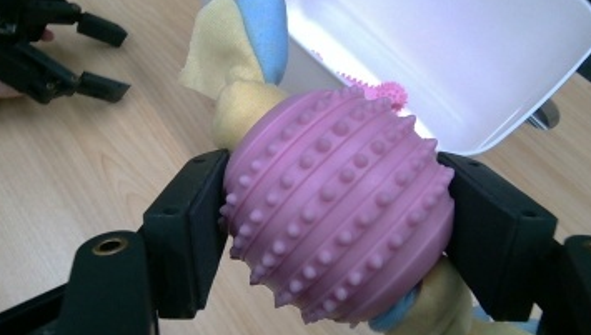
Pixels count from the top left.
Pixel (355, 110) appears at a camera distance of 3.3 in.
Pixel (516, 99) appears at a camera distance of 11.3 in.
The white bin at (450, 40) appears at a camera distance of 12.8 in.
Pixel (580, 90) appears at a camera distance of 15.7 in.
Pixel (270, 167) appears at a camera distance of 3.2 in.
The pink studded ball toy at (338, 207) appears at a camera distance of 2.9 in.
